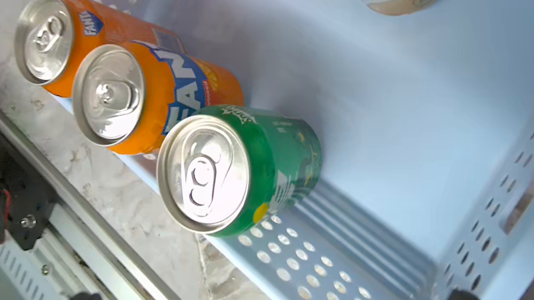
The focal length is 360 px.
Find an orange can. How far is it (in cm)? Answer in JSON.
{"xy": [141, 85], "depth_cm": 19.5}
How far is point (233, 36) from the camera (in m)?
0.305
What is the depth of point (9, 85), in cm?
42.6
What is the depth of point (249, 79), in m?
0.298
